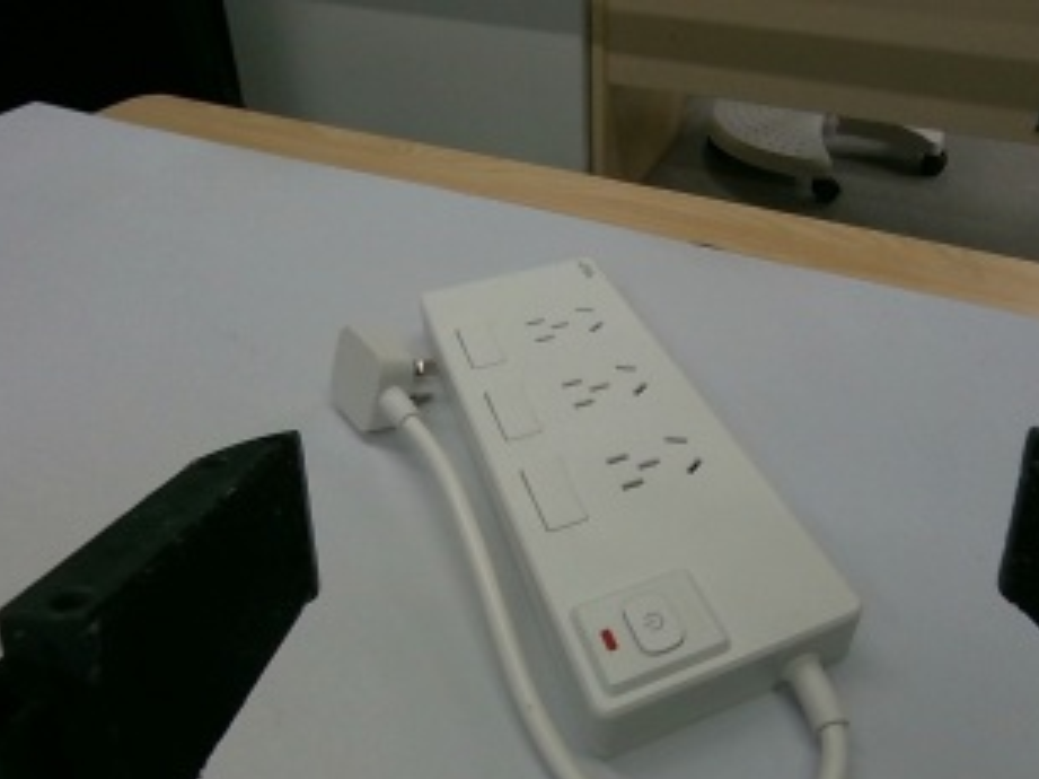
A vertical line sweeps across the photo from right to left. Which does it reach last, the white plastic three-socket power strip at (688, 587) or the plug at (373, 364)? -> the plug
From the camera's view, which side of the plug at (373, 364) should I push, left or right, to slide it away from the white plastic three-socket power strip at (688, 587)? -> right
